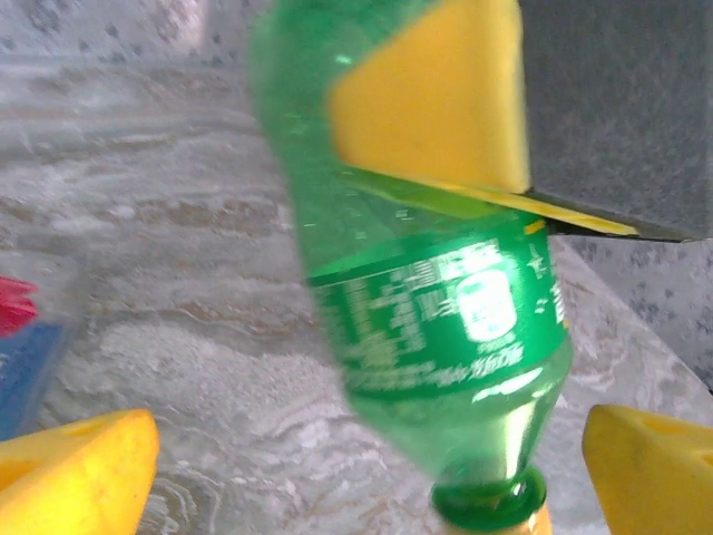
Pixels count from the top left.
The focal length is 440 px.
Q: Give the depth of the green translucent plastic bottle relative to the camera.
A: about 88mm
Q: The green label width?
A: about 31mm
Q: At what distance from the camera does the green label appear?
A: about 89mm
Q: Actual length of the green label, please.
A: about 54mm
